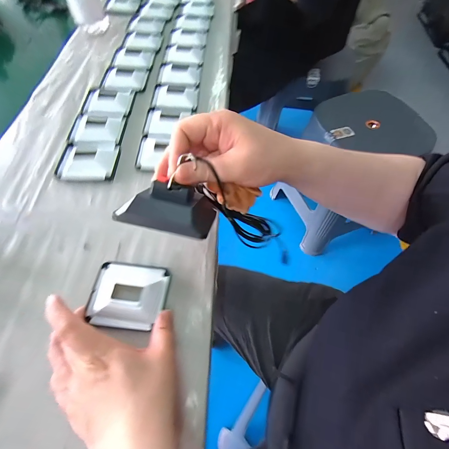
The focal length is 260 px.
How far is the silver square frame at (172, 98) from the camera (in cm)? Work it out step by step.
Edge pixels: (153, 96), (197, 101)
True span: about 7.8 cm
Span in the image = sqrt((197 - 153)^2 + (101 - 96)^2) = 44 px
Depth = focal length * true span / span in the image = 260 * 7.8 / 44 = 46.1 cm
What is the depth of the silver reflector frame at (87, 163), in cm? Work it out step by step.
Edge pixels: (58, 163), (116, 164)
True span: about 8.2 cm
Span in the image = sqrt((116 - 58)^2 + (164 - 163)^2) = 58 px
Depth = focal length * true span / span in the image = 260 * 8.2 / 58 = 36.8 cm
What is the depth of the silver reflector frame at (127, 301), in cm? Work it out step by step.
Edge pixels: (91, 292), (165, 301)
True span: about 8.0 cm
Span in the image = sqrt((165 - 91)^2 + (301 - 292)^2) = 75 px
Depth = focal length * true span / span in the image = 260 * 8.0 / 75 = 27.7 cm
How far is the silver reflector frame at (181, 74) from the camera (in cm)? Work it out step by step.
Edge pixels: (159, 73), (200, 77)
True span: about 7.7 cm
Span in the image = sqrt((200 - 159)^2 + (77 - 73)^2) = 41 px
Depth = focal length * true span / span in the image = 260 * 7.7 / 41 = 48.8 cm
